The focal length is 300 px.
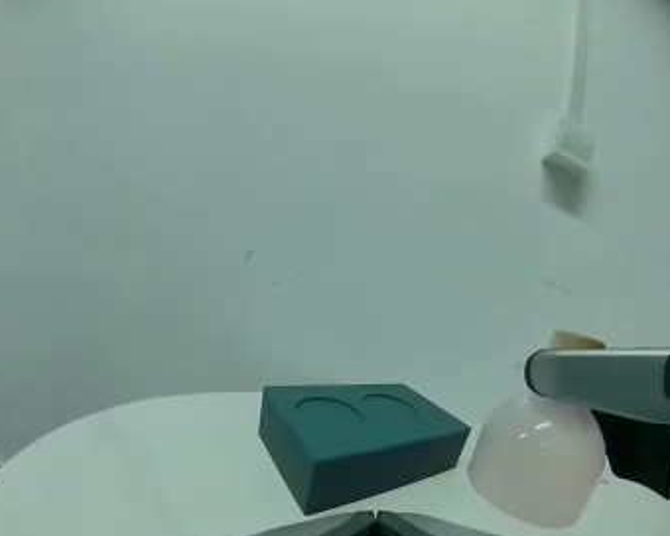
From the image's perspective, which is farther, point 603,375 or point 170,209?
point 170,209

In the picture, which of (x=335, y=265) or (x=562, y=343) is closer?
(x=562, y=343)

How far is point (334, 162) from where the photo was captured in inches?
21.70

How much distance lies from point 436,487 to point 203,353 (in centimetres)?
49.4

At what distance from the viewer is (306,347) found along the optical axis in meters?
0.541

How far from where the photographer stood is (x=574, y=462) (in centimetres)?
9.1

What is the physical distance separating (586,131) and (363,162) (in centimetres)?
43.0

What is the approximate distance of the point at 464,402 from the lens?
0.510m

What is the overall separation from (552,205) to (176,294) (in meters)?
0.757

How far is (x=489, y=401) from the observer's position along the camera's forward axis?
0.506m

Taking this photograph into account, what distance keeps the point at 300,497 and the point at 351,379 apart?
314 millimetres

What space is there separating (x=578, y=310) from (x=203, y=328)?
2.497 feet

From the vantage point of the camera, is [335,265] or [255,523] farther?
[335,265]

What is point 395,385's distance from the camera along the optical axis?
42.0cm

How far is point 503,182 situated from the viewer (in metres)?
0.522

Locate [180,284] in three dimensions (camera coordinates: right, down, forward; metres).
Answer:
(-0.308, 0.021, 0.578)

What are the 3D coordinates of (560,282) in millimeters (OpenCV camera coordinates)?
(441, 4, 503)

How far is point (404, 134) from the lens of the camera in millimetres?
541

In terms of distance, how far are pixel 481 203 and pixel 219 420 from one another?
0.553m

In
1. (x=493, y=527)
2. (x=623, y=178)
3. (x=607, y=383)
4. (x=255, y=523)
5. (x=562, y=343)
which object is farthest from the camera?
(x=623, y=178)

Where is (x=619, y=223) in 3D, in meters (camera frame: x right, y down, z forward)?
(0.590, -0.140, 0.494)

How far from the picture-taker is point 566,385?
4.07 inches

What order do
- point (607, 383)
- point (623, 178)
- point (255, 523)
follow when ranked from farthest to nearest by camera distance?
point (623, 178), point (255, 523), point (607, 383)
